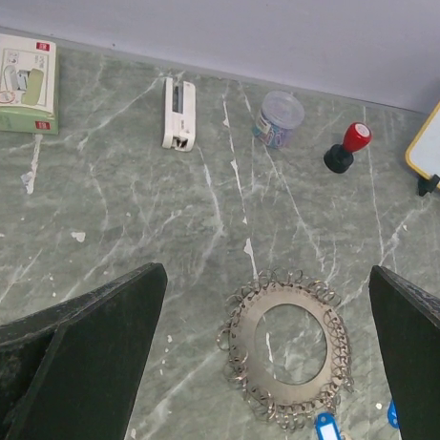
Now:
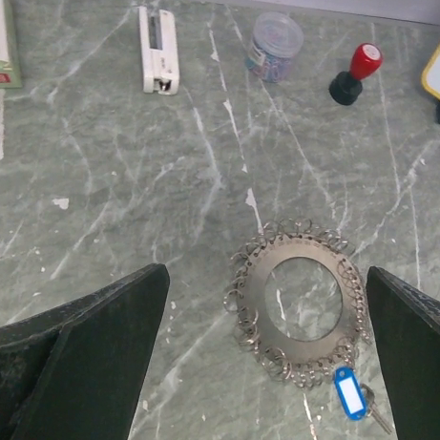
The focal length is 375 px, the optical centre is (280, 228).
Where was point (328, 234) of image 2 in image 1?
[317, 285]
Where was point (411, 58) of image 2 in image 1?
[397, 138]
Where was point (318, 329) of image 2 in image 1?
[303, 374]
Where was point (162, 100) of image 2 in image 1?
[177, 155]
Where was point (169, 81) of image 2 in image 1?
[186, 140]
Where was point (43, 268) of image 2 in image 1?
[54, 293]
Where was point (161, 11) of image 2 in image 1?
[185, 83]
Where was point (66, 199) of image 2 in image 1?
[83, 233]
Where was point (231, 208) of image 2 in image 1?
[230, 254]
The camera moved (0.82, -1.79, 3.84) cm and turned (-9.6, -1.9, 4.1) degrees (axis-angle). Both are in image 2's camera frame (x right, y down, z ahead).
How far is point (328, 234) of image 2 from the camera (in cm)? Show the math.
Match in image 1: (317, 285)
Lens distortion: small
Without the rotation = (317, 285) rotated by (9.6, 1.9, -4.1) degrees = (331, 219)
Shift in y = 219 − 234 = -15 px
Pixels from centre = 219 − 228 = -9 px
Depth = (focal length × move down − pixels from centre × move ahead) / shift = (375 × (-1.79) − (-9) × 3.84) / (-15) = (-671.25 − (-34.56)) / (-15) = -636.69 / (-15) = 42.4 cm
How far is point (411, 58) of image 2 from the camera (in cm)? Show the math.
Match in image 1: (397, 138)
Lens distortion: small
Without the rotation = (397, 138) rotated by (9.6, 1.9, -4.1) degrees = (409, 57)
Shift in x = 409 − 411 = -2 px, too small to triangulate
Depth by eye ≈ 59.5 cm
